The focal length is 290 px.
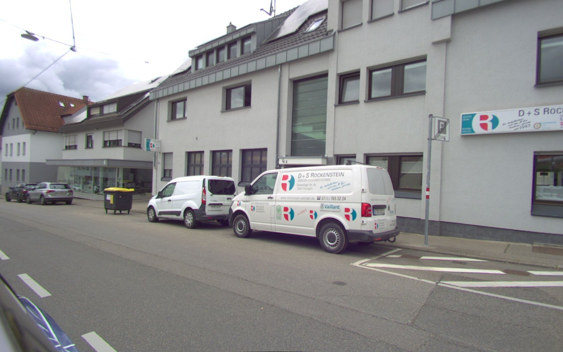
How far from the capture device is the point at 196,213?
385 inches

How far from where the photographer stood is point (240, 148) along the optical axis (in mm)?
14489

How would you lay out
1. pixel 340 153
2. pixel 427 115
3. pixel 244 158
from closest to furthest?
1. pixel 427 115
2. pixel 340 153
3. pixel 244 158

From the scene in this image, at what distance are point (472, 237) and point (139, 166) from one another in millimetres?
23972

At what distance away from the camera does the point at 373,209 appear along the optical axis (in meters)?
6.08

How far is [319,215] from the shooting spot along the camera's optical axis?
6.60 meters

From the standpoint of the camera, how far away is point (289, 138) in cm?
1278

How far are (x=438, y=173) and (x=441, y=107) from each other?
6.35 ft

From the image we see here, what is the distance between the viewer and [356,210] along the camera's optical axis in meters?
6.06

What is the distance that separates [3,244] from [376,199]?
9.12 meters

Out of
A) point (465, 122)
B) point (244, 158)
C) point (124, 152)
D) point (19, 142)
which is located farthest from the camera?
point (19, 142)

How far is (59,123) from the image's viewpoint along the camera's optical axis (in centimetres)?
3763

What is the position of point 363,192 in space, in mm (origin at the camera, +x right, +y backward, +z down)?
(1768, -5984, 343)

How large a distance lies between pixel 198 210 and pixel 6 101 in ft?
142

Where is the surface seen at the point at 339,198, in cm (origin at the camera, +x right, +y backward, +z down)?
(135, -633, 49)

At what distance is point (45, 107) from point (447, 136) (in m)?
46.7

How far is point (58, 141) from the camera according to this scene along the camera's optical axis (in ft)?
121

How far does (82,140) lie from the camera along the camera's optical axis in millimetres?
28495

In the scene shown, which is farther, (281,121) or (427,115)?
(281,121)

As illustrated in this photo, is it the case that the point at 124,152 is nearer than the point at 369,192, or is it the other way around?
the point at 369,192

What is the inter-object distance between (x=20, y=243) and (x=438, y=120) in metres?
12.0

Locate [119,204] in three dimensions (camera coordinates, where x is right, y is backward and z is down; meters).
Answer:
(-8.03, -14.91, 1.43)

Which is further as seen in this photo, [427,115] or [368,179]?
[427,115]
